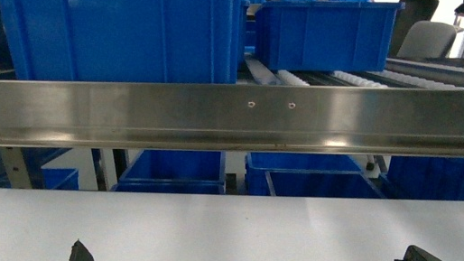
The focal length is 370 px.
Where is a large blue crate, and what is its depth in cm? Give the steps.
Location: (141, 21)
Edge pixels: (4, 22), (238, 22)
Size in the image = 238 - 4 = 234 px
Real size ≈ 33.0 cm
Distance = focal length · real size / size in the image = 370 · 33.0 / 234 = 52.2 cm
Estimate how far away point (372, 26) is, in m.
0.923
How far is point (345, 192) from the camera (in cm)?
123.3
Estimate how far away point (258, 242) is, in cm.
51.3
